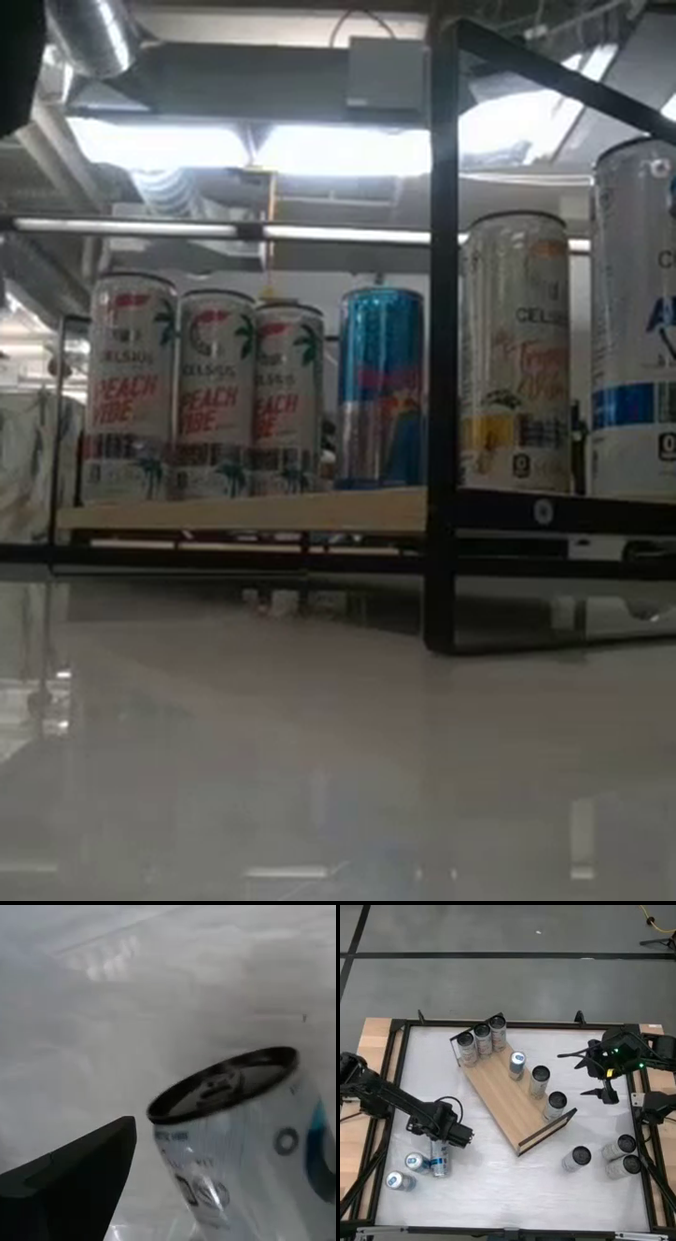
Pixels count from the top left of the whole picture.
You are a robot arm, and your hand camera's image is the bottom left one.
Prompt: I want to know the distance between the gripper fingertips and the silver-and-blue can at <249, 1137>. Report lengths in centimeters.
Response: 3.0cm

